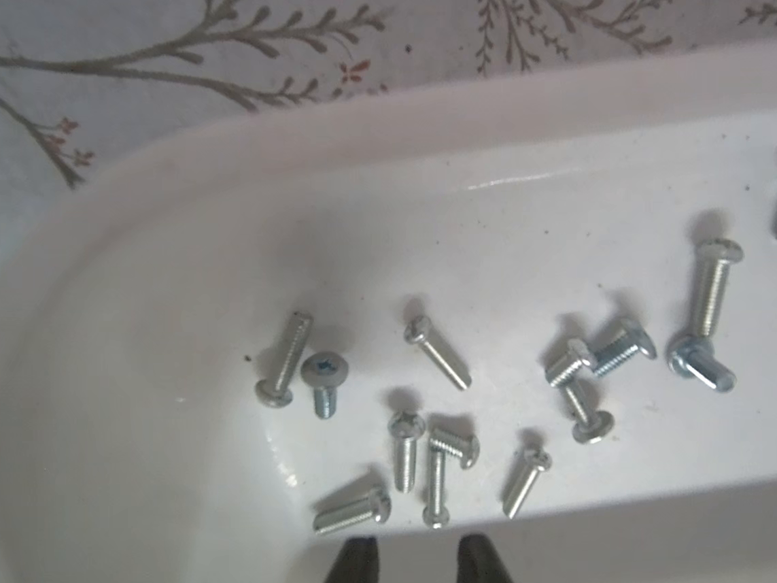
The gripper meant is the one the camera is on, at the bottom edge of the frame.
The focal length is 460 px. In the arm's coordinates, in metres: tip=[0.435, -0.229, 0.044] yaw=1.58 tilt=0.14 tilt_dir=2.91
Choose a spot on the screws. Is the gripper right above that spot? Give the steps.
Screws: at (438, 353)
Where the gripper would land: (424, 454)
Offset right in the image ~ 0.004 m
Offset up in the image ~ 0.028 m
Image right, in the arm's axes = (cos(yaw), sin(yaw)) = (cos(1.58), sin(1.58)) = (-0.009, 1.000)
Image up, in the arm's axes = (-sin(yaw), cos(yaw)) = (-1.000, -0.009)
Move = offset right * image right + offset up * image up = 0.004 * (-0.009, 1.000) + 0.028 * (-1.000, -0.009) = (-0.028, 0.004) m
Target = tip + move = (0.435, -0.229) + (-0.028, 0.004) = (0.407, -0.225) m
Length of the move = sqrt((-0.028)**2 + 0.004**2) = 0.028 m
Lined up (within 0.02 m)? 0.028 >= 0.02, so no
